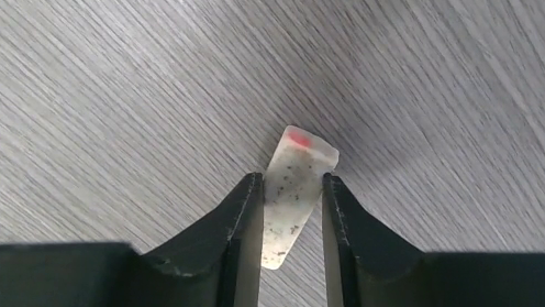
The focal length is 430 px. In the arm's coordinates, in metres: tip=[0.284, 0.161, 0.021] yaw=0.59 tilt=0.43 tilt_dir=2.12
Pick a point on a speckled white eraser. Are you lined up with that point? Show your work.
Speckled white eraser: pixel (303, 156)
Where the gripper would land: (293, 183)
Gap right in the picture ≈ 0.003 m
Gap up in the picture ≈ 0.010 m
Picture right, in the arm's axes = (cos(yaw), sin(yaw)) = (cos(0.59), sin(0.59)) = (0.831, 0.556)
Picture up, in the arm's axes = (-sin(yaw), cos(yaw)) = (-0.556, 0.831)
Move = gap right × picture right + gap up × picture up = 0.003 × (0.831, 0.556) + 0.010 × (-0.556, 0.831) = (-0.003, 0.010) m
Goal = tip + move = (0.284, 0.161) + (-0.003, 0.010) = (0.281, 0.171) m
Length of the move = √((-0.003)² + 0.010²) = 0.010 m
Lined up (within 0.02 m)? 0.010 < 0.02, so yes
